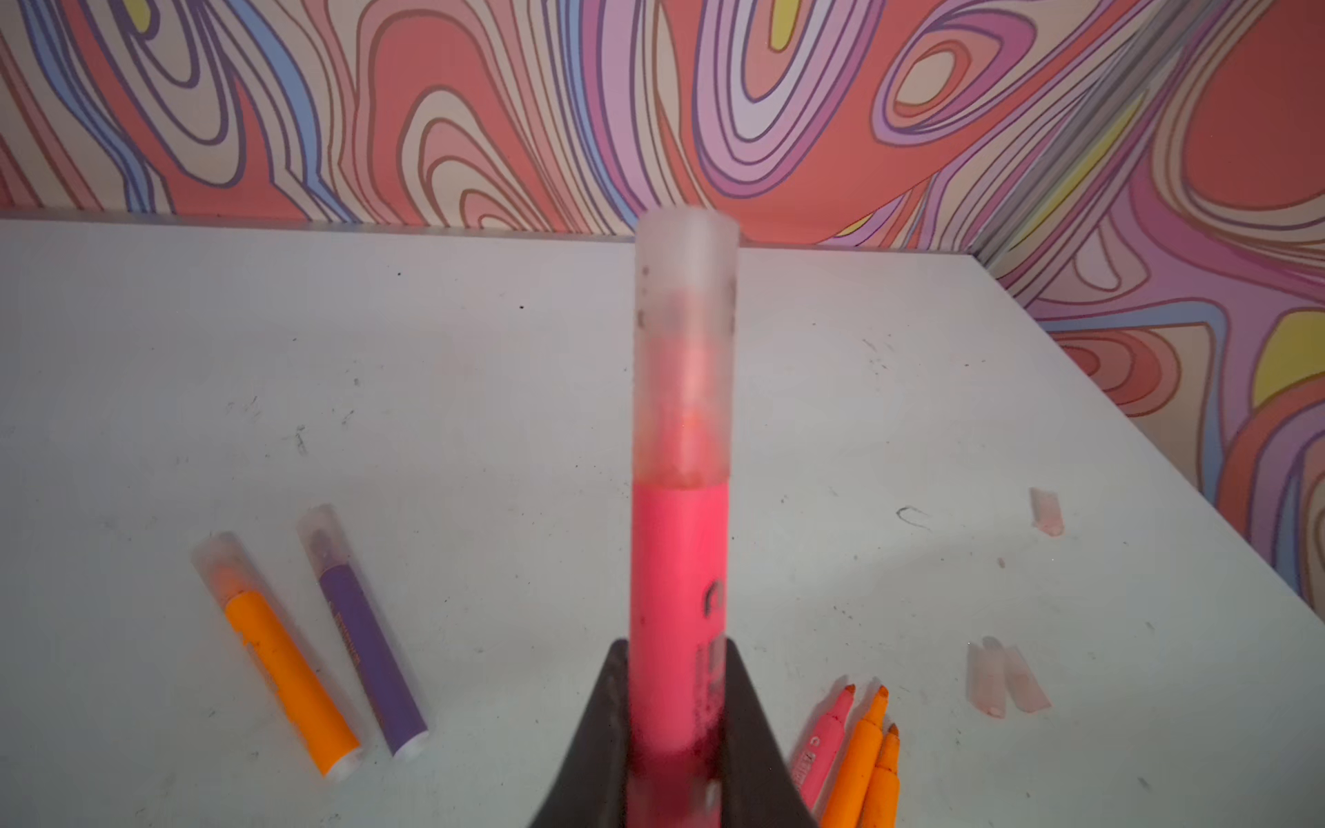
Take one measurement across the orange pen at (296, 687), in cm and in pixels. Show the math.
Actual size: about 13.6 cm
Edge pixels: (209, 540), (348, 774)
Apparent size = sqrt((348 - 209)^2 + (774 - 540)^2) = 272 px
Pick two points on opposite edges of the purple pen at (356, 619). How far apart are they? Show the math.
Actual size: about 13.8 cm
Edge pixels: (309, 510), (415, 755)
Apparent size = sqrt((415 - 309)^2 + (755 - 510)^2) = 267 px
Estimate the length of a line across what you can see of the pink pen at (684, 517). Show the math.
Actual size: about 1.4 cm
Edge pixels: (632, 517), (727, 518)
Apparent size = sqrt((727 - 632)^2 + (518 - 517)^2) = 95 px
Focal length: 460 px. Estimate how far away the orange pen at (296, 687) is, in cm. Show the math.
Depth = focal length * actual size / apparent size = 460 * 13.6 / 272 = 23.0 cm
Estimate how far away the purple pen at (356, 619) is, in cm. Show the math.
Depth = focal length * actual size / apparent size = 460 * 13.8 / 267 = 23.8 cm
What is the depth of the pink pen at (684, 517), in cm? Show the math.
Depth = focal length * actual size / apparent size = 460 * 1.4 / 95 = 6.8 cm
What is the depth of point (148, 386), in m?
0.29
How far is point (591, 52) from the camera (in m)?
0.40
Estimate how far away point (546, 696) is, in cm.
24.5
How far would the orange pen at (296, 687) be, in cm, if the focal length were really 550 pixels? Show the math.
Depth = focal length * actual size / apparent size = 550 * 13.6 / 272 = 27.5 cm
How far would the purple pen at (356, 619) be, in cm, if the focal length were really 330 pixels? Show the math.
Depth = focal length * actual size / apparent size = 330 * 13.8 / 267 = 17.1 cm
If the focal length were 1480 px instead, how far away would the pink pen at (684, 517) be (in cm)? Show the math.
Depth = focal length * actual size / apparent size = 1480 * 1.4 / 95 = 21.8 cm
